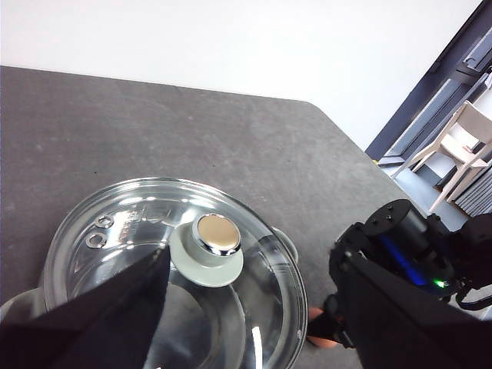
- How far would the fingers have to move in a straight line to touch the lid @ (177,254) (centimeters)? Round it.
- About 17 centimeters.
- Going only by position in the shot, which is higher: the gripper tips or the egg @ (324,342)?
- In the shot, the gripper tips appear higher than the egg @ (324,342).
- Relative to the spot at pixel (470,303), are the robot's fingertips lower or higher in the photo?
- In the photo, the robot's fingertips appear higher than the spot at pixel (470,303).
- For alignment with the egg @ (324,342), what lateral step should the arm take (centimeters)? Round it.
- Something like 10 centimeters to the right.
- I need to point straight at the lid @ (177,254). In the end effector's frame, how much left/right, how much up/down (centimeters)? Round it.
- Move 6 centimeters to the left and 9 centimeters down.
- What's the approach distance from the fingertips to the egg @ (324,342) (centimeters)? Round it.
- The egg @ (324,342) is 26 centimeters ahead.
